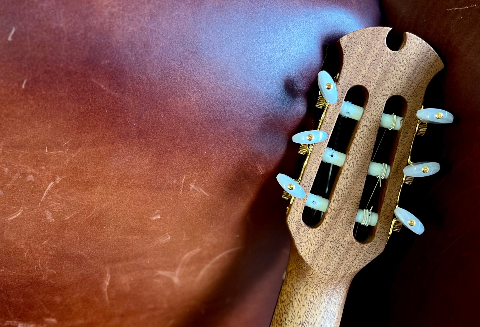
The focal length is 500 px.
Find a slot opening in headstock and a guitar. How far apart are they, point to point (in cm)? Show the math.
Slot opening in headstock: pixel (381, 157), depth ~ 36.9 cm
Guitar: pixel (342, 209), depth ~ 34.8 cm
Offset across the image ~ 4.9 cm
Depth offset = 36.9 - 34.8 = 2.1 cm
Total distance = sqrt(offset across the image**2 + depth offset**2) = sqrt(4.9**2 + 2.1**2) = 5.3 cm
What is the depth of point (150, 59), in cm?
33.0
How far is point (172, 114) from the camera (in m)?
0.344
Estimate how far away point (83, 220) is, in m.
0.349
